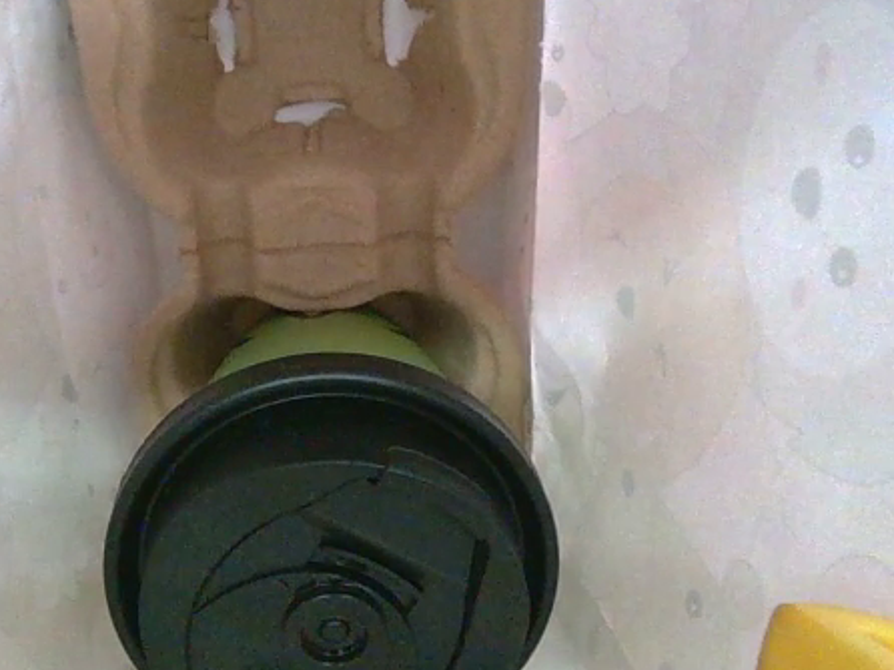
### Where, left or right, would the cardboard carrier located at [303, 95] be in a top-bottom flipped copy of the picture?
Left.

### The cardboard carrier located at [303, 95] would end up on which side, right or left, if the picture were turned through 180°?
Right.

